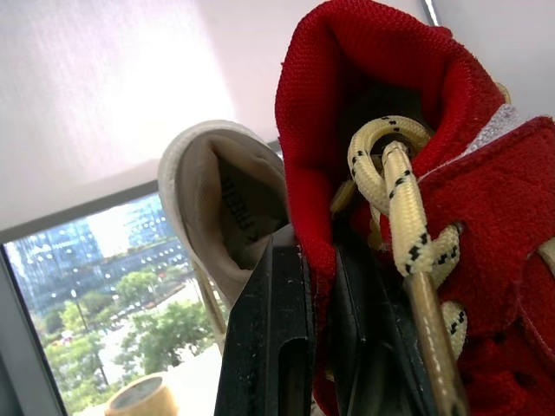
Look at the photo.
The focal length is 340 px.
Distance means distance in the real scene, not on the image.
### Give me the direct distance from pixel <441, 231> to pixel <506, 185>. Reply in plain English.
Roughly 1.5 centimetres.

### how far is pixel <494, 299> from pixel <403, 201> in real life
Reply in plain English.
It's about 2.7 centimetres.

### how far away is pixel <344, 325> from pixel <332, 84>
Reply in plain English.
Looks like 5.0 centimetres.

